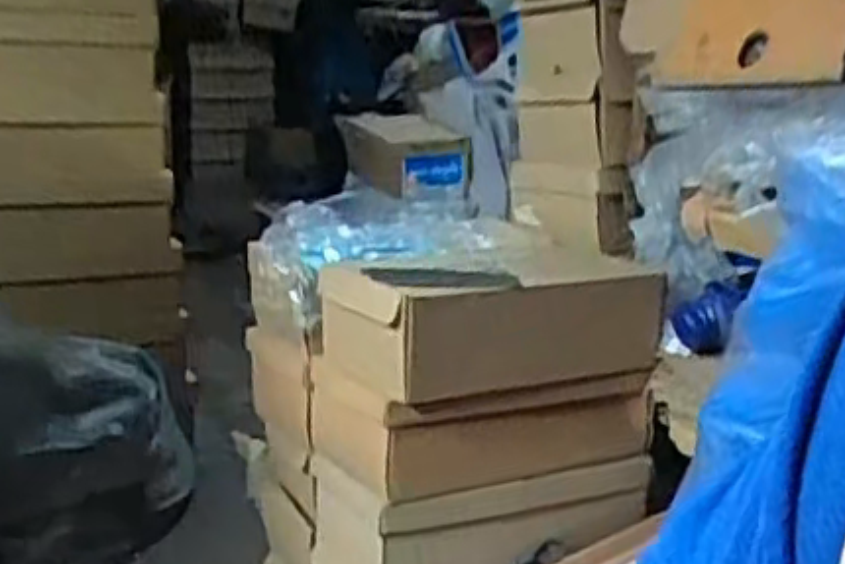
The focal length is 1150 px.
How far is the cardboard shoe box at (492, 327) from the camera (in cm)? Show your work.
Endpoints: (322, 338), (663, 309)
True size ~ 34.9 cm
Apparent size = sqrt((663 - 322)**2 + (338 - 309)**2) = 342 px
Distance from the camera = focal length * true size / apparent size = 1150 * 34.9 / 342 = 117.4 cm
